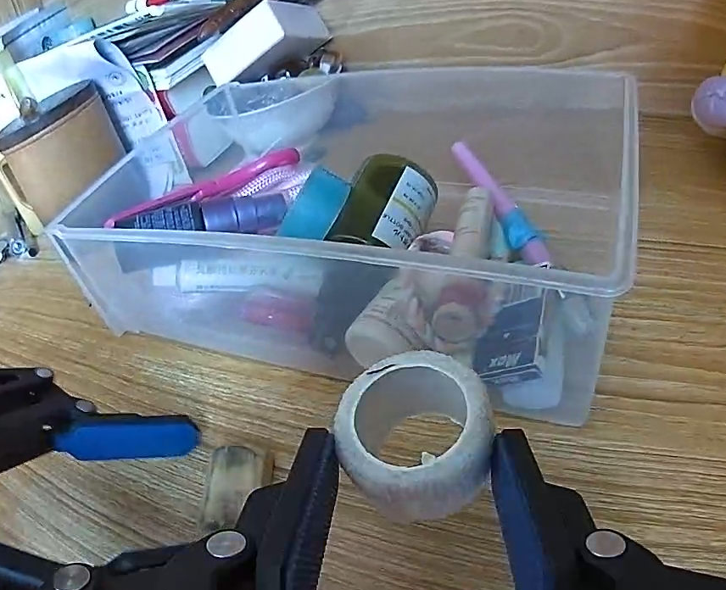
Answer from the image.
> How far apart are the spot at pixel 583,149 and the spot at pixel 548,454 in real space, point to point?
Approx. 0.167 metres
> what depth is the spot at pixel 397,584 at
Approx. 0.148 metres
> What's the range from the camera to the spot at pixel 304,480?
Approx. 0.098 metres
